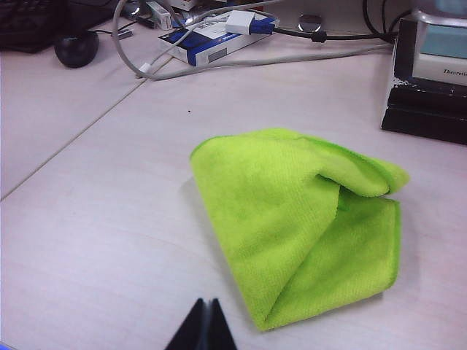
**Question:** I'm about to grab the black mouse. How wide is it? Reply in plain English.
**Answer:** It measures about 2.5 inches.

